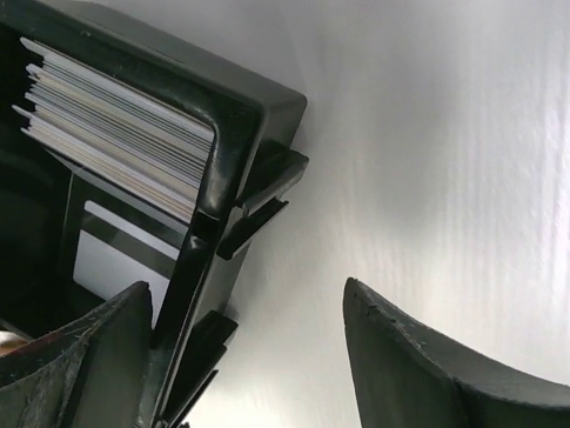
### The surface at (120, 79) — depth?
123 millimeters

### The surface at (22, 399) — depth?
62 millimeters

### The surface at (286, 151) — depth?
176 millimeters

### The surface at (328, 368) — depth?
214 millimeters

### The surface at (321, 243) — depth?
195 millimeters

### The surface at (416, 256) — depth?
183 millimeters

